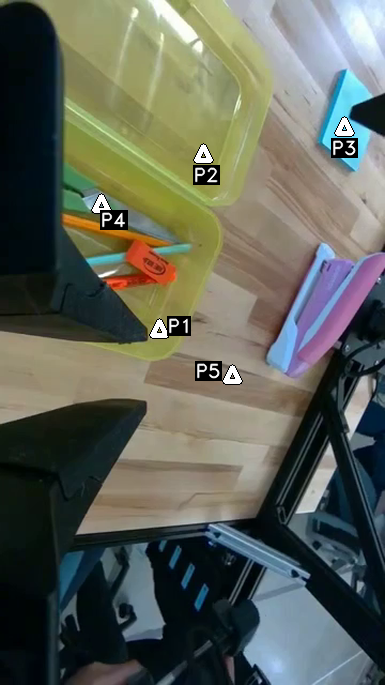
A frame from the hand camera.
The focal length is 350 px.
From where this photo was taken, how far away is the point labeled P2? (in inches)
approx. 12.2 inches
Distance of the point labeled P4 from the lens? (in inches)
approx. 10.7 inches
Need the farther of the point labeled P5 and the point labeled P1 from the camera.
the point labeled P5
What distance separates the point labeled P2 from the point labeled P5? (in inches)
approx. 9.4 inches
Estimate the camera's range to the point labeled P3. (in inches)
approx. 15.3 inches
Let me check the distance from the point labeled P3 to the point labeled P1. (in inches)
approx. 12.3 inches
